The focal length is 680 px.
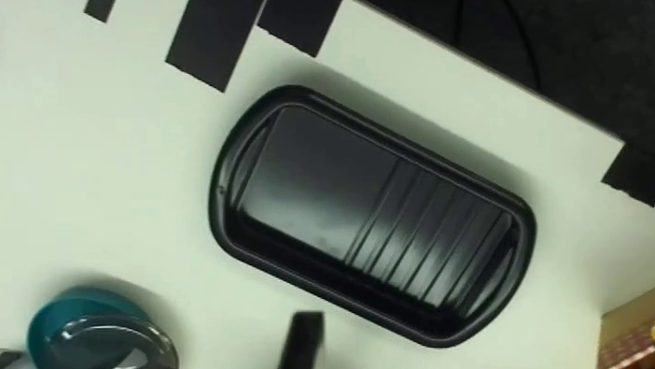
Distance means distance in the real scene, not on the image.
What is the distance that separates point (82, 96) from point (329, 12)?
20.7cm

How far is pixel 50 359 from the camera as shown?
1.972 ft

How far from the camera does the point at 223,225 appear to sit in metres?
0.547

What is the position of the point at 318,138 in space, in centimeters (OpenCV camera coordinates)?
(-0.6, -3.5, 53.7)

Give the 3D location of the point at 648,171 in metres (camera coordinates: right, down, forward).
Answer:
(0.249, -0.010, 0.520)

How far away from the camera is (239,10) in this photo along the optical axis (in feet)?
1.720

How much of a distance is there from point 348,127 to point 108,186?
215mm

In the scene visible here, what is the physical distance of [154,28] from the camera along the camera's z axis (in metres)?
0.537

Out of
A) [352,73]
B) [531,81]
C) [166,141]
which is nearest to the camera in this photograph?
[352,73]

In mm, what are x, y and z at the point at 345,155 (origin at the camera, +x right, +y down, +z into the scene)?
(15, -22, 540)

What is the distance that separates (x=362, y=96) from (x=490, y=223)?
0.469 feet

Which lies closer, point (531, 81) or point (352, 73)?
point (352, 73)

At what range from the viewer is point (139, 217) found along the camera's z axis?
0.591 metres

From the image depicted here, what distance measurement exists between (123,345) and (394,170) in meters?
0.276

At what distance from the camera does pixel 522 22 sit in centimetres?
126.9

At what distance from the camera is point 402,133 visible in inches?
21.11

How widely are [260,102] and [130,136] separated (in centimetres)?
12.3

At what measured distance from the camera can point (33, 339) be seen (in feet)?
1.982

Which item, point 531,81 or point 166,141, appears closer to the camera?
point 166,141

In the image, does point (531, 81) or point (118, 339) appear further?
point (531, 81)

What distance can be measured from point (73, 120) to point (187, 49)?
113mm

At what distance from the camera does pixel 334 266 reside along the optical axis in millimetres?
572

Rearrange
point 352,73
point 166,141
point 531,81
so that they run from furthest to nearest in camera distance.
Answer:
1. point 531,81
2. point 166,141
3. point 352,73
